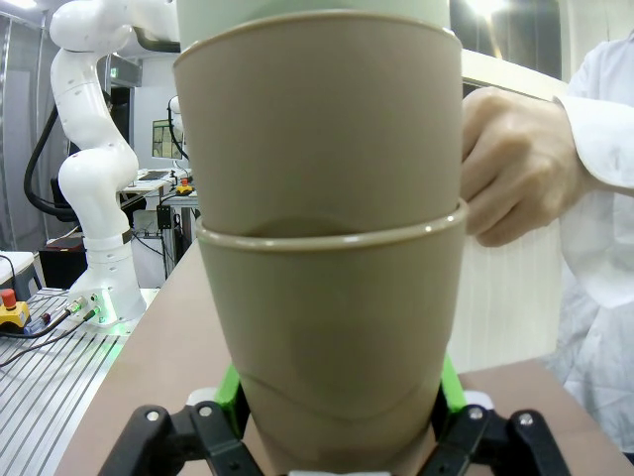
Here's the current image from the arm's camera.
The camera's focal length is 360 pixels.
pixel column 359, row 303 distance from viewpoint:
7.2cm
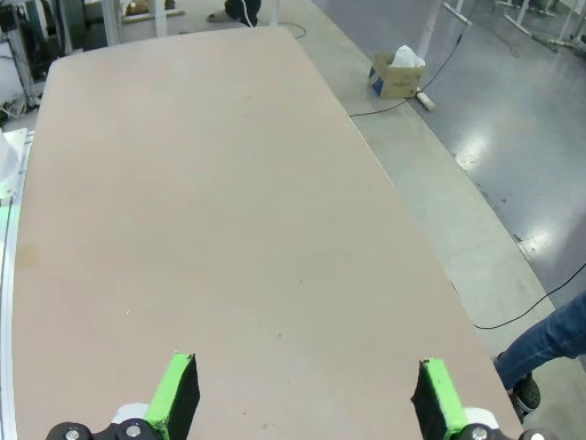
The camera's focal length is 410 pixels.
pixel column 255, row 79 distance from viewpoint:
82.7cm
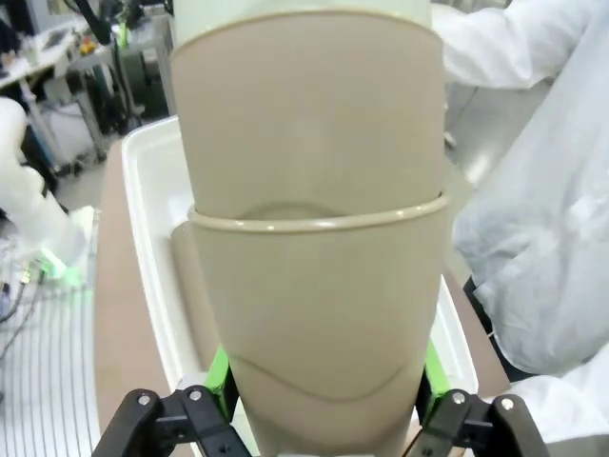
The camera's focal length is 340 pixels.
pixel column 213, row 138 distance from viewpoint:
6.9cm
